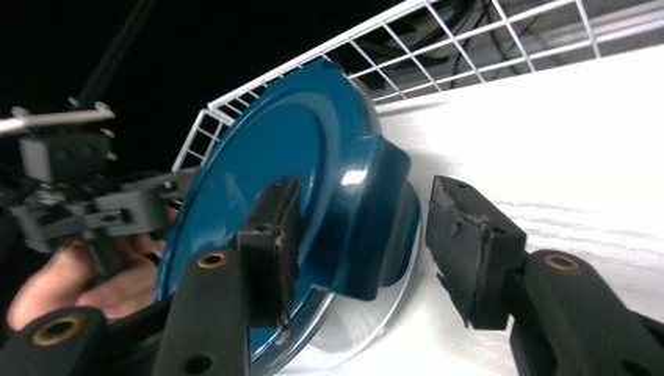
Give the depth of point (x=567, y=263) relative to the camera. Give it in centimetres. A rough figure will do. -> Around 7 cm.
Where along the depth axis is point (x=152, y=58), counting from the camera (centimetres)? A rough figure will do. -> It's about 108 cm away.
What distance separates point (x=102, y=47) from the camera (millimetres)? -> Looks like 988 mm.
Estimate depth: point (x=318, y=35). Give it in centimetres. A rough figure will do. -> About 147 cm.
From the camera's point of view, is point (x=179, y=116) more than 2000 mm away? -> Nope
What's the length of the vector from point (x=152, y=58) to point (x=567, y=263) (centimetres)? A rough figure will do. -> It comes to 126 cm.
